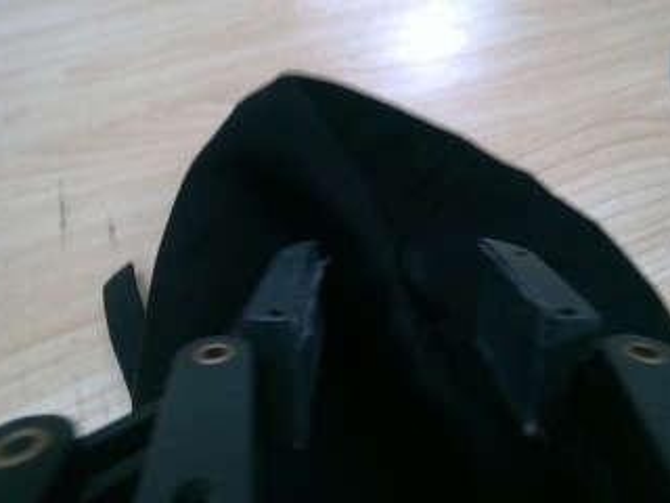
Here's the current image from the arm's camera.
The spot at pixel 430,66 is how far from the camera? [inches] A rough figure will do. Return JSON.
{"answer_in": 10}
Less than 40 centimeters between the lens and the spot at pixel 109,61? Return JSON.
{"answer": true}
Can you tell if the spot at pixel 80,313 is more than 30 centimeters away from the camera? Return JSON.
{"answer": false}
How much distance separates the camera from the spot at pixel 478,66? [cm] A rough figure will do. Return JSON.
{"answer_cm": 26}
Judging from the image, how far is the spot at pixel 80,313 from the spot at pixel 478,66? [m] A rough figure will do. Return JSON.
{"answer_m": 0.24}
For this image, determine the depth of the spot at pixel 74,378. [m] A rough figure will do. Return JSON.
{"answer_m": 0.18}
